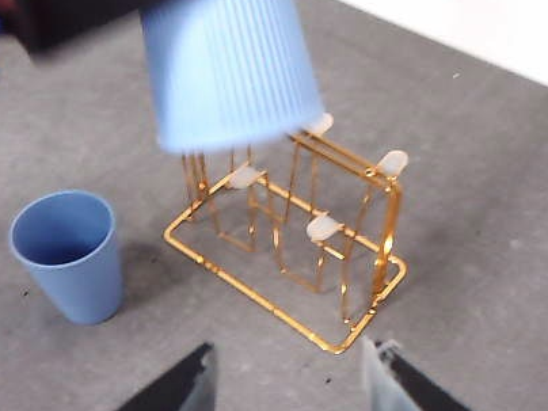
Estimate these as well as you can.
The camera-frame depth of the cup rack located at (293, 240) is 63.4 cm.
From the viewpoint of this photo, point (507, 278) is 60.2 cm away.
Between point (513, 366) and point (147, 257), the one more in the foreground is point (513, 366).
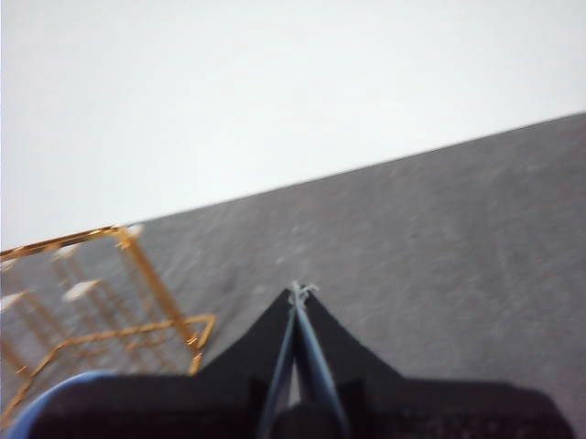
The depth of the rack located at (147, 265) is 40.5 cm.
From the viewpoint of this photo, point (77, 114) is 78.9 cm away.
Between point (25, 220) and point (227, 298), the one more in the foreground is point (227, 298).
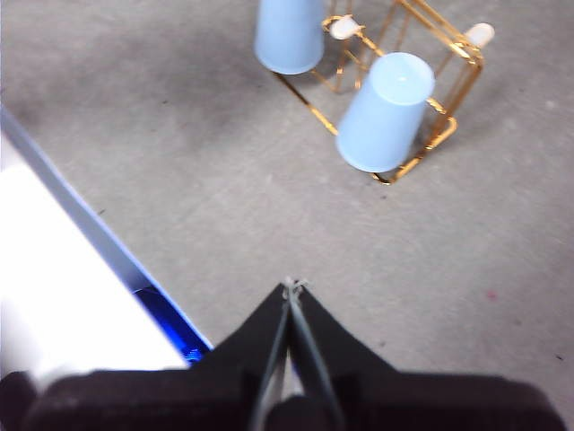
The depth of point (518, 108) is 52.0 cm.
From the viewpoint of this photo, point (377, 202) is 47.7 cm away.
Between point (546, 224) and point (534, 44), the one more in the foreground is point (546, 224).
